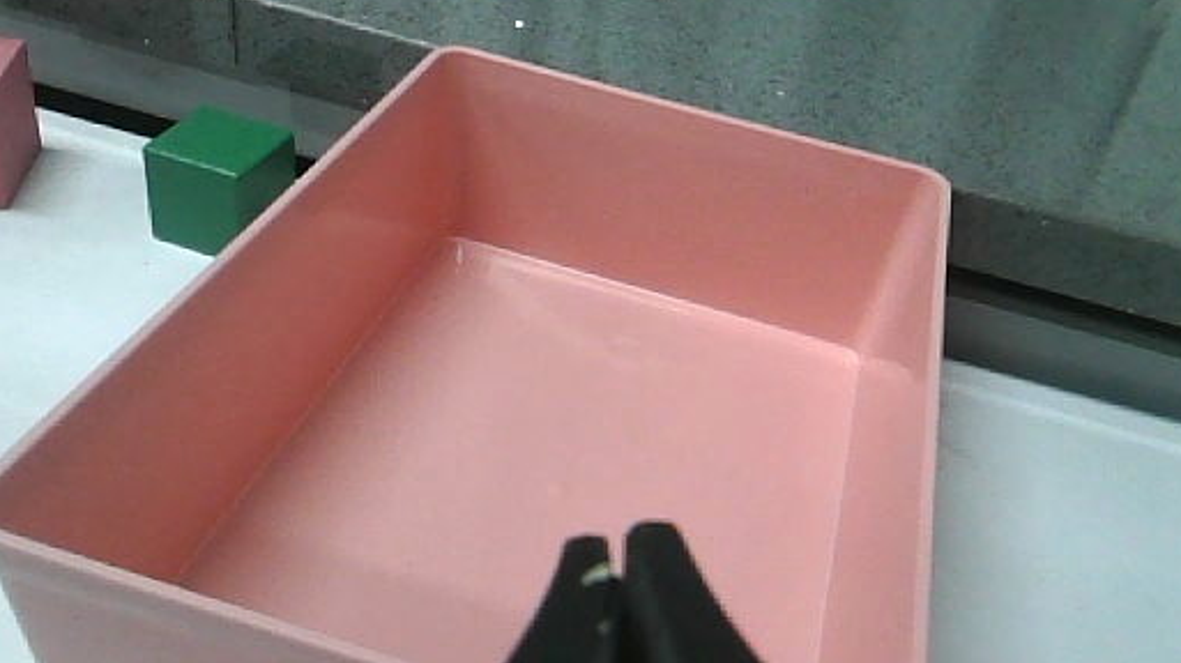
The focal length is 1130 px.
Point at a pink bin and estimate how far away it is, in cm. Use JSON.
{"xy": [553, 309], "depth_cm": 53.4}
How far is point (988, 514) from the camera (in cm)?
47.7
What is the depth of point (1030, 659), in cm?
42.0
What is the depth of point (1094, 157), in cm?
55.4
